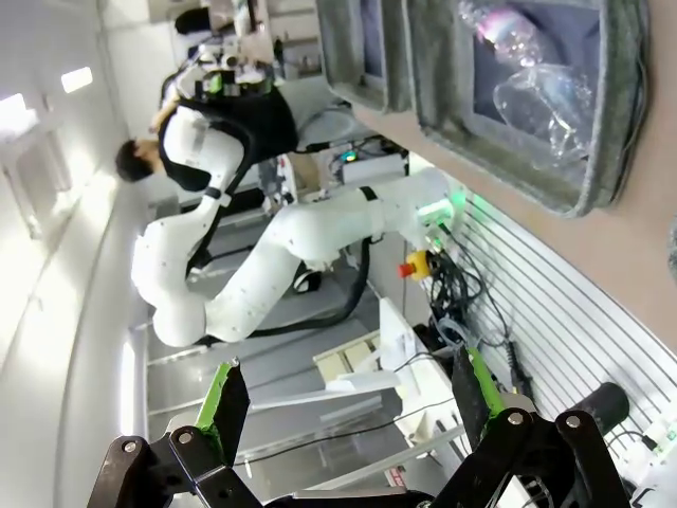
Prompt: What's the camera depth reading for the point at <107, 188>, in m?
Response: 3.63 metres

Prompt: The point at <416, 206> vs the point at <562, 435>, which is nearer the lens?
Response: The point at <562, 435>

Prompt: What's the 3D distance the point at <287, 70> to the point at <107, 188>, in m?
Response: 2.72 metres

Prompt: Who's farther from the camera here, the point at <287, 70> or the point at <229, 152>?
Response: The point at <287, 70>

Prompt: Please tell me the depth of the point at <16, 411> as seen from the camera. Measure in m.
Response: 1.31 metres

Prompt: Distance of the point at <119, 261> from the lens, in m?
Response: 3.44 metres

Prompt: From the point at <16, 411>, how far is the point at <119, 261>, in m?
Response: 2.32 metres

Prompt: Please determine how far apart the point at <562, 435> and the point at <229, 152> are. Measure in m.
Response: 0.85 metres

